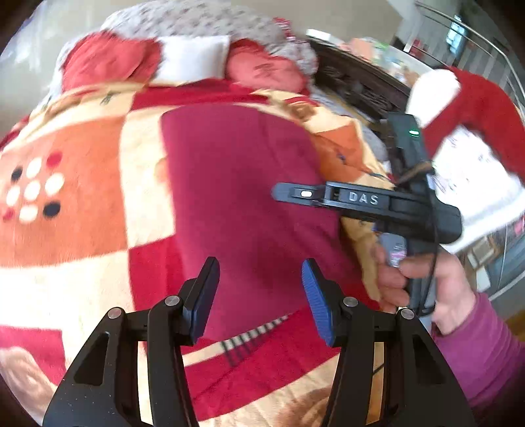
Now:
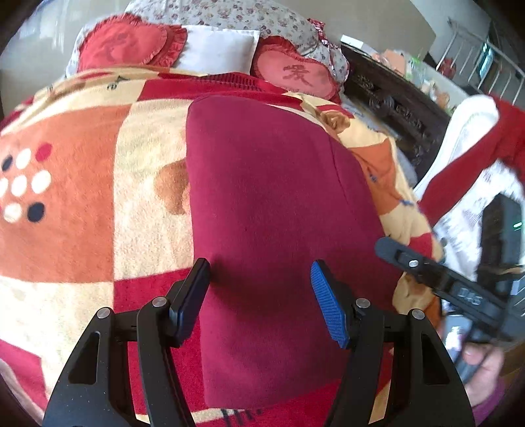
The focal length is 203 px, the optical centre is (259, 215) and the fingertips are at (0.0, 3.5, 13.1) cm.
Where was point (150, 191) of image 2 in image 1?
[152, 178]
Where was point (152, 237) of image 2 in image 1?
[157, 212]
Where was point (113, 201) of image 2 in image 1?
[122, 189]
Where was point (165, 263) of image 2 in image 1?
[169, 229]
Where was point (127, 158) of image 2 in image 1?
[130, 155]
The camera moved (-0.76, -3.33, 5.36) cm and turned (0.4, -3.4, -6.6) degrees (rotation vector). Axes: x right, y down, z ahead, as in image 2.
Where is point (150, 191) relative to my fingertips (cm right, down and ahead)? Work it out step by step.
In image 1: (152, 178)
Lens distortion: too large to triangulate
Depth ≈ 17.3 cm
Right of the camera ≈ -10.4 cm
Down from the camera ≈ -2.3 cm
Offset = (right, down, depth) - fingertips = (-10.4, -2.3, 17.3) - (0.0, 3.5, 13.1) = (-10.4, -5.8, 4.2) cm
Would closing now pinch that exact spot? no
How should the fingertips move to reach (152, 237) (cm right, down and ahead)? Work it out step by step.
In image 1: (157, 212)
Lens distortion: too large to triangulate
Depth ≈ 15.6 cm
Right of the camera ≈ -9.2 cm
Down from the camera ≈ 1.9 cm
Offset = (right, down, depth) - fingertips = (-9.2, 1.9, 15.6) - (0.0, 3.5, 13.1) = (-9.2, -1.6, 2.5) cm
Would closing now pinch that exact spot? no
